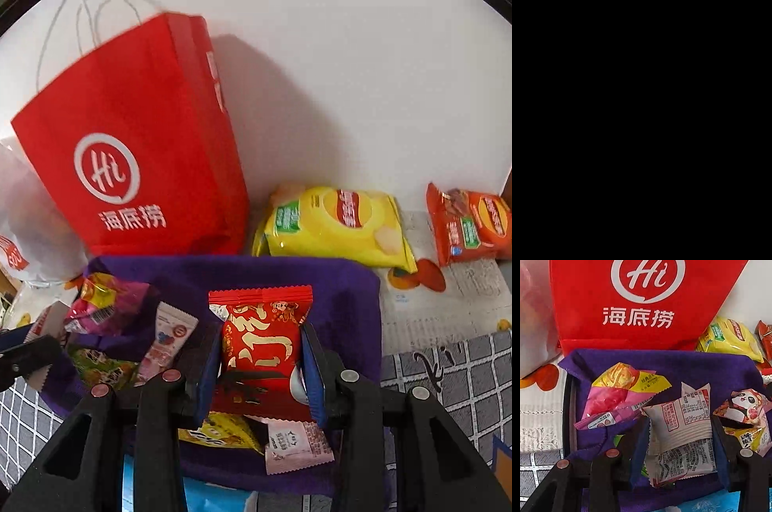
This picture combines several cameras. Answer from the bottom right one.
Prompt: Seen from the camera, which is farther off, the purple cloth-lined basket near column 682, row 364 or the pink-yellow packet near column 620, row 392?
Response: The purple cloth-lined basket

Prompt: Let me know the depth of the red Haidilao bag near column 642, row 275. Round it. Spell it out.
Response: Sixteen centimetres

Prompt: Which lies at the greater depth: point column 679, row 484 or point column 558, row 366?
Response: Point column 558, row 366

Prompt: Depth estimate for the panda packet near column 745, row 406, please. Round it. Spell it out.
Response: Twenty-one centimetres

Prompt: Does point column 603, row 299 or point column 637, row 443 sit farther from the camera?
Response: Point column 603, row 299

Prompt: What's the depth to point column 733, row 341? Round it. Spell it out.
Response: Thirty-one centimetres

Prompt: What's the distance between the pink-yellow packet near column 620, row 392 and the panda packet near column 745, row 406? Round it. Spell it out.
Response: Seventeen centimetres

